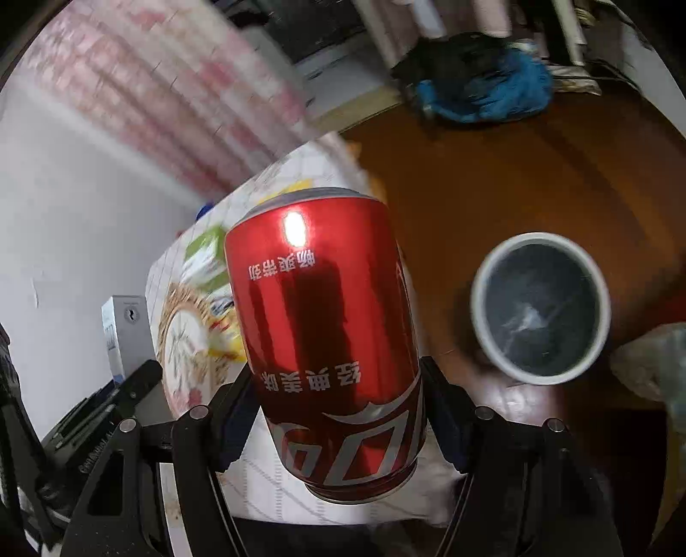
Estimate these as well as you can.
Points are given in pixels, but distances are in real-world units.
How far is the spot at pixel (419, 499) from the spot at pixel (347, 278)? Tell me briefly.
Just about 22.9 cm.
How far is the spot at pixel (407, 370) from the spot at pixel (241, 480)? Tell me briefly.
Just about 31.5 cm.
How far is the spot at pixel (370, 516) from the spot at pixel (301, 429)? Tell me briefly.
Just about 20.9 cm.
